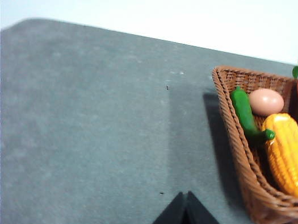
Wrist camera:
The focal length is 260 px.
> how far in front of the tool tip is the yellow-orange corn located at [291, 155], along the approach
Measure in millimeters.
Approximately 150 millimeters.
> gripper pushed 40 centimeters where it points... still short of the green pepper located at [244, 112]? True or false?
False
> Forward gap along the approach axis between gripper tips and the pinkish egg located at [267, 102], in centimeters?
About 30.5 centimeters, forward only.
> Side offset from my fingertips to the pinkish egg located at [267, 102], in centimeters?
Close to 13.0 centimeters to the right.
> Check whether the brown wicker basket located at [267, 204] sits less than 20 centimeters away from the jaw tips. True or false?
True
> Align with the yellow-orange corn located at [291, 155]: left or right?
I'm going with right.
